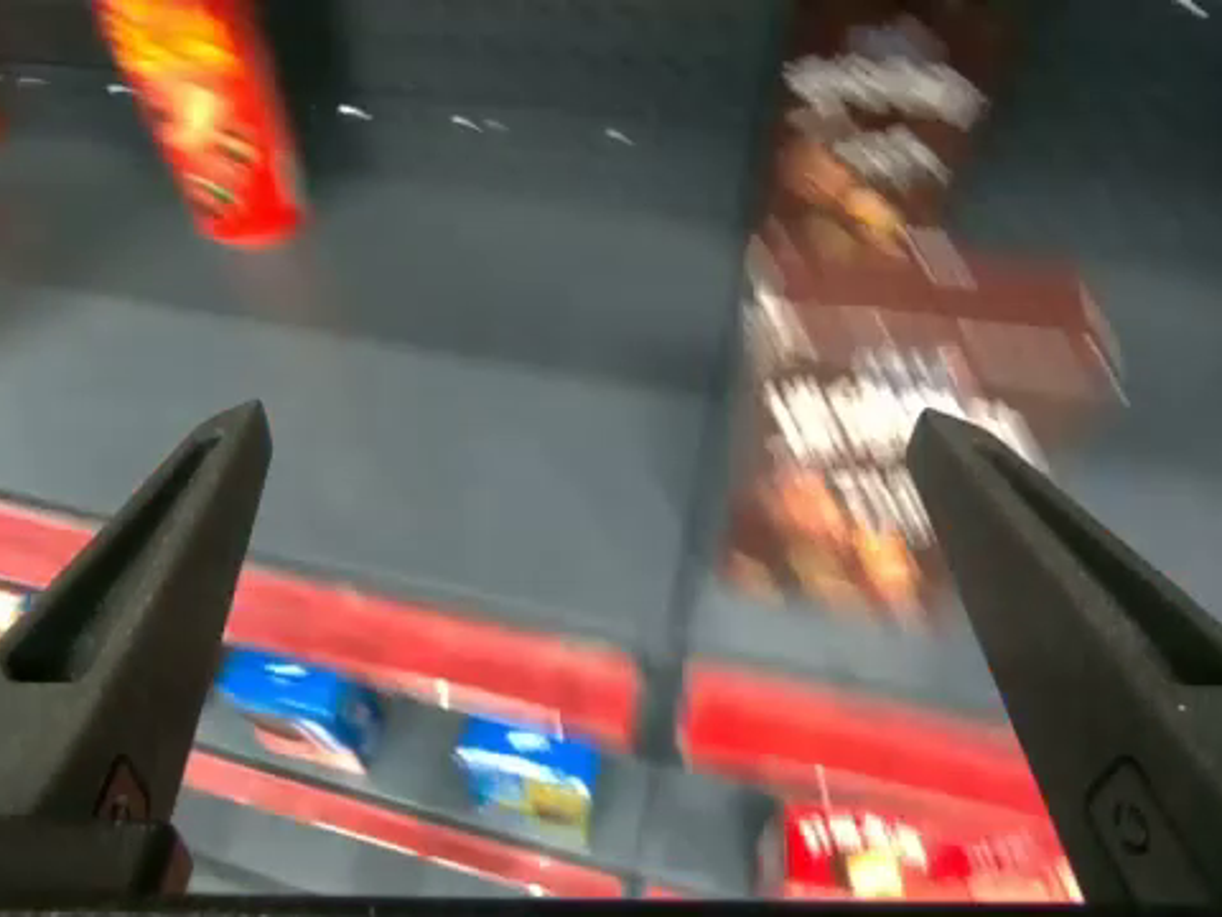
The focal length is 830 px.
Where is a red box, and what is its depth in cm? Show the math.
Location: (187, 42)
Endpoints: (157, 132), (274, 89)
Span in pixels = sqrt((274 - 157)^2 + (132 - 89)^2) = 125 px
Physical span: about 6.9 cm
Depth = focal length * physical span / span in pixels = 830 * 6.9 / 125 = 45.8 cm
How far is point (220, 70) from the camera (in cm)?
43.4
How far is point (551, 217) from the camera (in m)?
0.526
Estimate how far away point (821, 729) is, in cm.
35.5
